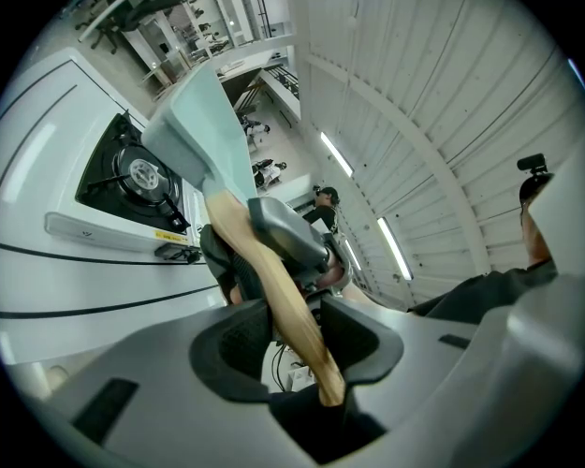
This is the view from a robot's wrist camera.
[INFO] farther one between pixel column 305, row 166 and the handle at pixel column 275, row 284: pixel column 305, row 166
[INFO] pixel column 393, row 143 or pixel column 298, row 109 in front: pixel column 393, row 143
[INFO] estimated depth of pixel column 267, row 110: 417 centimeters
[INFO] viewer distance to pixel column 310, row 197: 503 centimeters
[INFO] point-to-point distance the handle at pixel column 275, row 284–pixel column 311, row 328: 3 centimeters
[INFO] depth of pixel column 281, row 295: 8 centimeters
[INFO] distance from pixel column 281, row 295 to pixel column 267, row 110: 620 centimeters
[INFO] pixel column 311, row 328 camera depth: 7 centimeters
